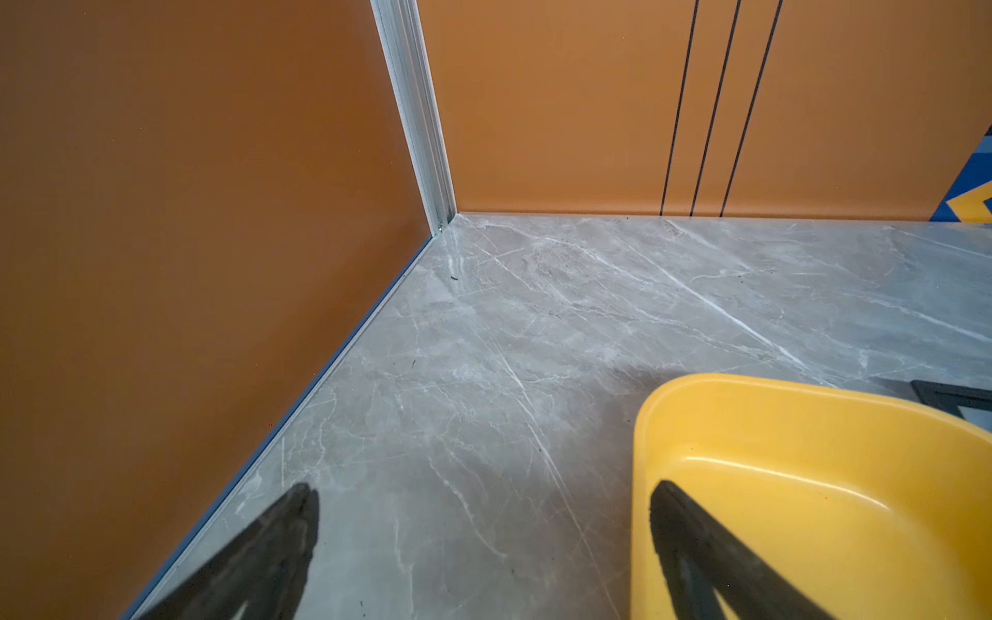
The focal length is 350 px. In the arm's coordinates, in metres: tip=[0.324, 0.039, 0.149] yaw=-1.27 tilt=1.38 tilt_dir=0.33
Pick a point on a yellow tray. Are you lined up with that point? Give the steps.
Yellow tray: at (845, 481)
Going straight down, the gripper lands: below the picture
Error right in the picture: about 0.193 m
Error up in the picture: about 0.053 m
Picture right, in the arm's axes = (cos(yaw), sin(yaw)) = (cos(-1.27), sin(-1.27)) = (0.296, -0.955)
Picture up, in the arm's axes = (-sin(yaw), cos(yaw)) = (0.955, 0.296)
Move = error right * picture right + error up * picture up = 0.193 * (0.296, -0.955) + 0.053 * (0.955, 0.296) = (0.108, -0.169) m
New position = tip + move = (0.324, 0.039) + (0.108, -0.169) = (0.432, -0.130) m
Length of the move = sqrt(0.108^2 + (-0.169)^2) = 0.201 m
Lined up (within 0.02 m)? 0.201 >= 0.02, so no
